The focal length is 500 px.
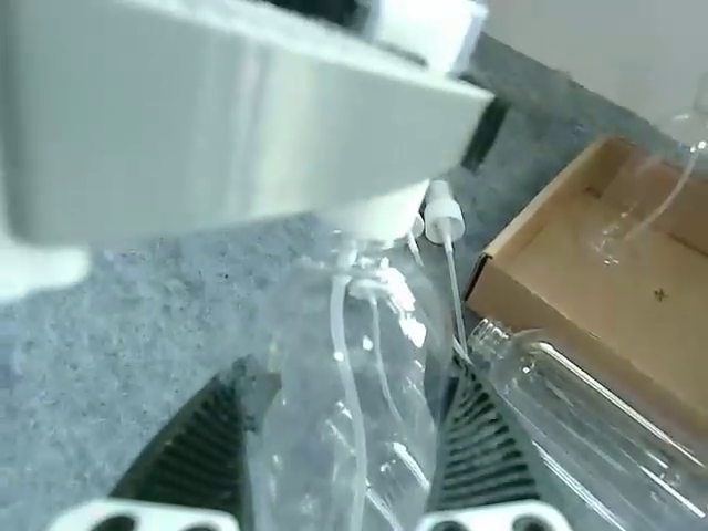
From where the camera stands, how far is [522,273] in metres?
0.296

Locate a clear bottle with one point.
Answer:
(351, 375)

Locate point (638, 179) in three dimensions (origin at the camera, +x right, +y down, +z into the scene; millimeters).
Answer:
(174, -55, 319)

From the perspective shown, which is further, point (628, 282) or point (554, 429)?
point (628, 282)

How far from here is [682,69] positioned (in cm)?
38.2

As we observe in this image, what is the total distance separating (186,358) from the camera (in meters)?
0.235

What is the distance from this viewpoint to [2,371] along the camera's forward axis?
0.724 ft

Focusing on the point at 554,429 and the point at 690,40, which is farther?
the point at 690,40

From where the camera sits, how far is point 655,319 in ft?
0.935

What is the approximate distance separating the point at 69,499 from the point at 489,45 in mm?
483

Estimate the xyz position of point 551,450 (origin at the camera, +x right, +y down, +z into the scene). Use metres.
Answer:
(0.084, 0.084, 0.226)

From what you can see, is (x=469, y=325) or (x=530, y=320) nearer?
(x=530, y=320)

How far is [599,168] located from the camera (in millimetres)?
330

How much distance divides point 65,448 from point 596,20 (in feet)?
1.518

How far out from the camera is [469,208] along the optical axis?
33.0 cm

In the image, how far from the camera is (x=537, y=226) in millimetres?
299

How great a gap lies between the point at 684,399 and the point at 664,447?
1.16 inches

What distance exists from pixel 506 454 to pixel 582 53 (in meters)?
0.433
